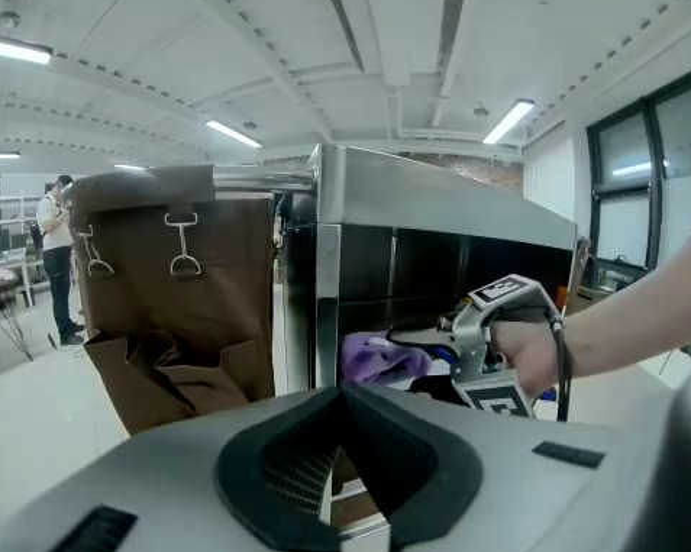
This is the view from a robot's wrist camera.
**Question:** how far away is the point at (457, 205) from the camera in this shot
Measure in cm. Just the number.
**Answer:** 26.1

**Question:** Along the optical axis, what's the offset from the point at (246, 378) to the crumpled purple cloth at (380, 358)? Measure in cm. Just the number.
**Answer:** 8.3

**Question:** How far do you reckon the brown bag at (170, 303) is from the point at (215, 238)? Measure in cm. Just the number.
**Answer:** 8.7

**Question:** Estimate how far the point at (429, 154) lies from the crumpled purple cloth at (380, 358) in the physical scene. Measure in cm. Just the number.
**Answer:** 408.4

**Question:** How far is the brown bag at (170, 303) from me, looking through this camera? Measure in cm. Just the number.
**Answer:** 18.9

